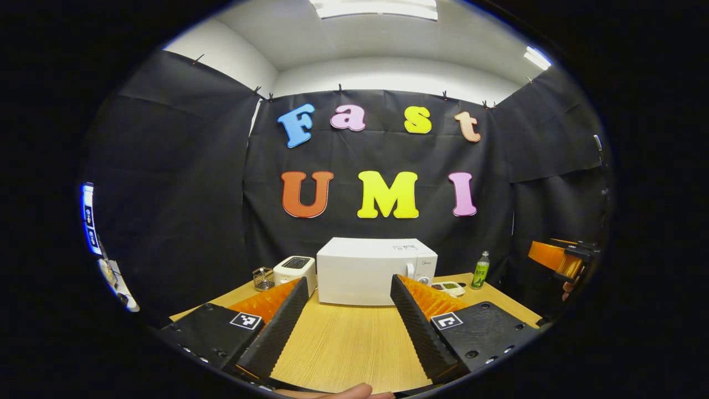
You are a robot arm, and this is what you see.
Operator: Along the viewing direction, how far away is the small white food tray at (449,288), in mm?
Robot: 597 mm
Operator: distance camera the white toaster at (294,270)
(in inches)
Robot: 21.5 in
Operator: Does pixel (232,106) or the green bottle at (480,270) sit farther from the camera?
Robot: pixel (232,106)
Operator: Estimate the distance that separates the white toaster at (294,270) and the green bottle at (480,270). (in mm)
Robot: 734 mm
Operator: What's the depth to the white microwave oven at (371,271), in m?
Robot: 0.516 m
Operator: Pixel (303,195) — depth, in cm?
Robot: 95.7 cm
